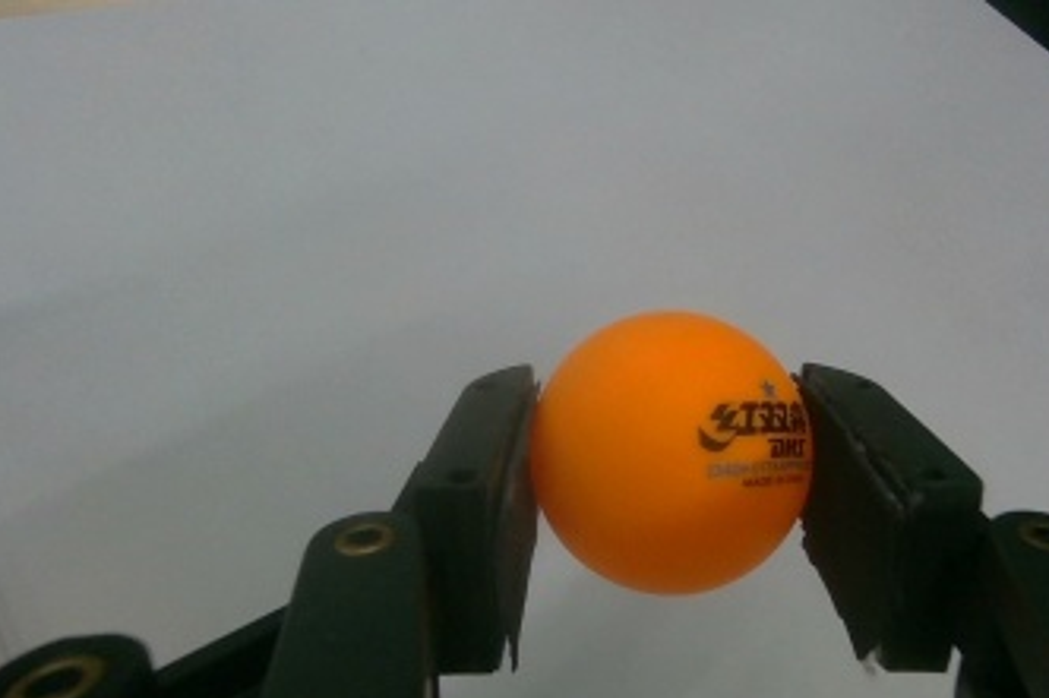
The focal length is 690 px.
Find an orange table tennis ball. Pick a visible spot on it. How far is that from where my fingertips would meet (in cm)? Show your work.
Where the fingertips would meet: pixel (659, 424), depth ≈ 11.4 cm
Orange table tennis ball: pixel (671, 453), depth ≈ 7.1 cm
Ahead = object depth − fingertip depth = 7.1 − 11.4 = -4.3 cm
Right of the fingertips ≈ -0.2 cm
Down from the fingertips ≈ 0.0 cm
Total distance = √(ahead² + right² + down²) = √((-4.3)² + (-0.2)² + 0.0²) = 4.3 cm
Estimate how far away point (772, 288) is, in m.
0.257
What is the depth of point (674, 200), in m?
0.268
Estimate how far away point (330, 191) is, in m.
0.225
